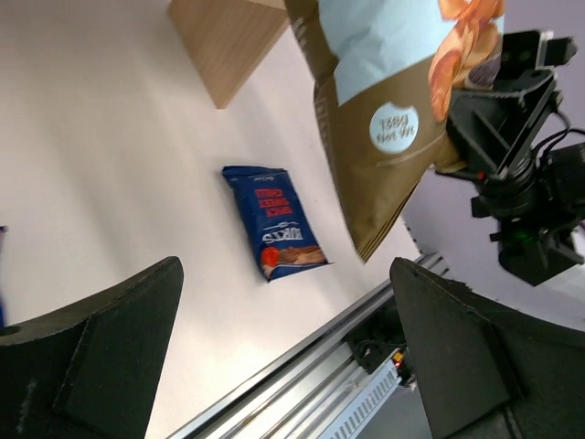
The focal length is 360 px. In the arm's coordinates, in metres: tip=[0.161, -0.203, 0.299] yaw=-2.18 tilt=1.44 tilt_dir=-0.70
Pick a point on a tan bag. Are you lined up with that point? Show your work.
Tan bag: at (387, 59)
Where the gripper would land if lowered straight down: (113, 362)
Error right in the image ~ 0.021 m
Error up in the image ~ 0.103 m
Image right, in the arm's axes = (cos(yaw), sin(yaw)) = (cos(-2.18), sin(-2.18)) = (-0.572, -0.820)
Image up, in the arm's axes = (-sin(yaw), cos(yaw)) = (0.820, -0.572)
Move = error right * image right + error up * image up = 0.021 * (-0.572, -0.820) + 0.103 * (0.820, -0.572) = (0.072, -0.076) m
New position = tip + move = (0.161, -0.203) + (0.072, -0.076) = (0.233, -0.279) m
Length of the move = sqrt(0.072**2 + (-0.076)**2) = 0.105 m
Lined up (within 0.02 m)? 0.105 >= 0.02, so no
